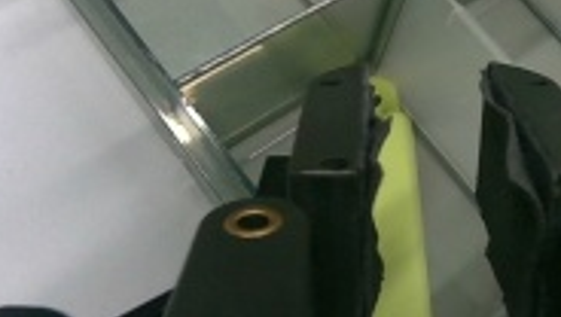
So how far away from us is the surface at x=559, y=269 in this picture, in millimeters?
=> 69 mm
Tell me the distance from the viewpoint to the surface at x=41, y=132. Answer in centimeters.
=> 14.3 cm
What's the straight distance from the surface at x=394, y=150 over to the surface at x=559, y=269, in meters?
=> 0.058 m
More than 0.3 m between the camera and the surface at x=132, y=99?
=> No
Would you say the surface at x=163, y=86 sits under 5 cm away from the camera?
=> No
